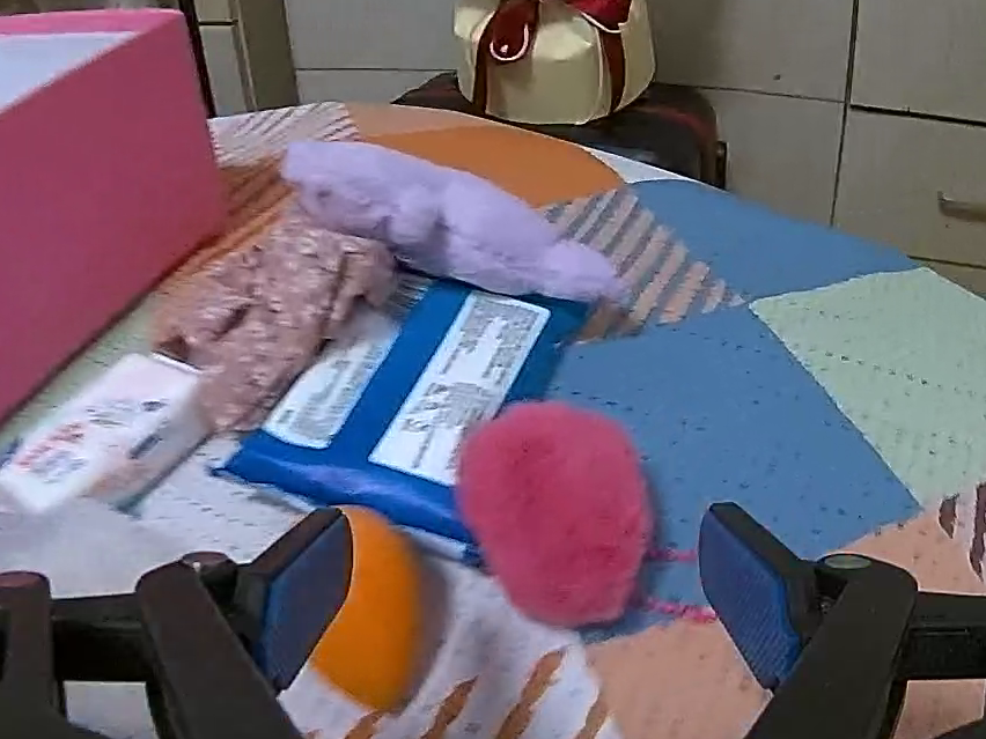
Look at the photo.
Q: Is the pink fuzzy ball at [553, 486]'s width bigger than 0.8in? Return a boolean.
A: True
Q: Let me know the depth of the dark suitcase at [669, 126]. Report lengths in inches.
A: 32.5in.
